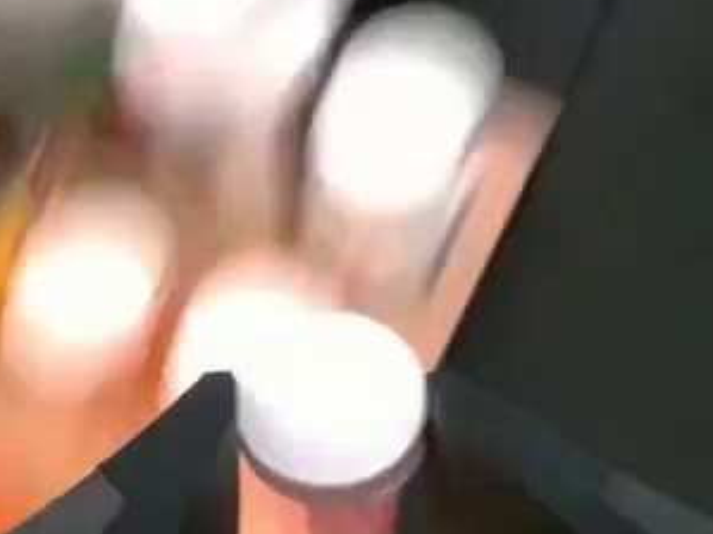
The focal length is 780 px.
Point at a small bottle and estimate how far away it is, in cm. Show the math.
Position in the image: (411, 89)
Edge pixels: (310, 133), (473, 177)
Span in pixels = sqrt((473 - 310)**2 + (177 - 133)**2) = 169 px
Physical span ~ 4.9 cm
Depth = focal length * physical span / span in pixels = 780 * 4.9 / 169 = 22.6 cm
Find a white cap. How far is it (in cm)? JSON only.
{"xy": [332, 380], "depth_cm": 11.1}
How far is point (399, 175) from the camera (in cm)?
21.3
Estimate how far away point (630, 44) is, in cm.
40.1
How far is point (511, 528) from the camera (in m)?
0.077
